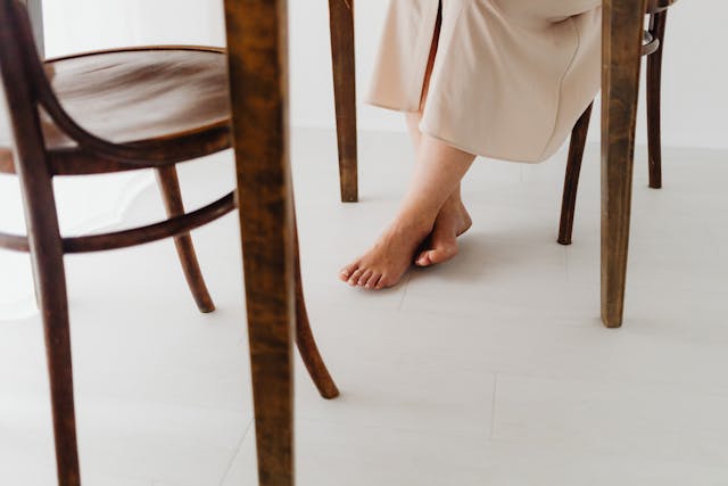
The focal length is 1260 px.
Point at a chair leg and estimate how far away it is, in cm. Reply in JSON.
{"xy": [654, 101], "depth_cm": 245.5}
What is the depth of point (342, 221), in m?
2.376
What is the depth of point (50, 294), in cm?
150.1
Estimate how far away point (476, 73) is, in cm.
203.1
